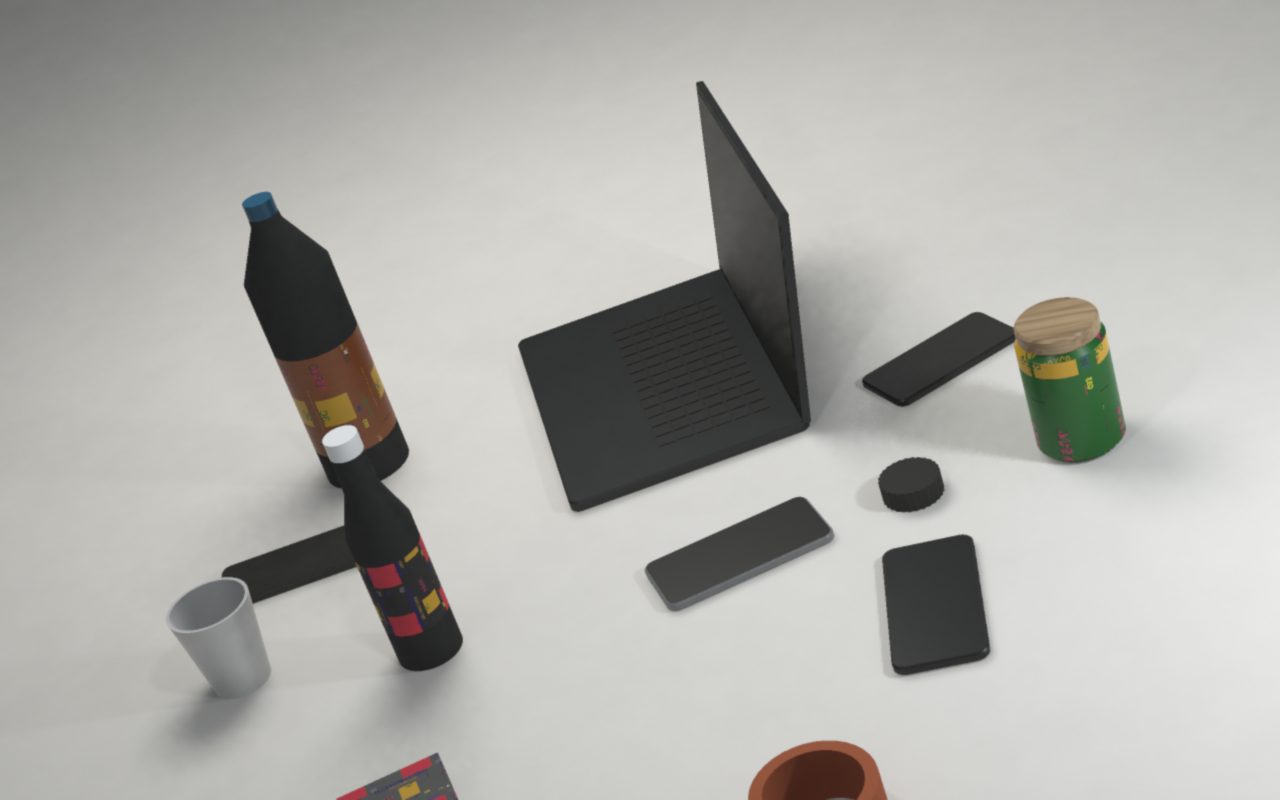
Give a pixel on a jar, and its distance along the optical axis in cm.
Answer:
(1069, 379), 183.5 cm

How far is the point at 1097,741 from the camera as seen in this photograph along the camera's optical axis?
1.590 meters

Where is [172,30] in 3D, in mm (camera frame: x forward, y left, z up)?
(3629, 775, 613)

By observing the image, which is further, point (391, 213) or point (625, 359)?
point (391, 213)

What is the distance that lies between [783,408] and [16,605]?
2.615ft

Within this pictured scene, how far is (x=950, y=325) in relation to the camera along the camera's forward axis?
2.119 meters

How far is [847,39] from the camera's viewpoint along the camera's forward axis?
279.5cm

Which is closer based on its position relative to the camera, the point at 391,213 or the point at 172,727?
the point at 172,727

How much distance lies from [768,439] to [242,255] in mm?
980

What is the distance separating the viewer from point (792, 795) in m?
1.610

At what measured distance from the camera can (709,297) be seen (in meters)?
2.295

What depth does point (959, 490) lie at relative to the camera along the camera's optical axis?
1.900m

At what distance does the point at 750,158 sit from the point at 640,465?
0.306m

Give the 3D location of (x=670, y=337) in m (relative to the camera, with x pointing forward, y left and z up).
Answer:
(2.247, -0.031, 0.064)

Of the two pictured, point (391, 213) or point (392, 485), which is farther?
point (391, 213)

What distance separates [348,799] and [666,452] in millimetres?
496

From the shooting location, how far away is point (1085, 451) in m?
1.872

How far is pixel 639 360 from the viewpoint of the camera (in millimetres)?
2226
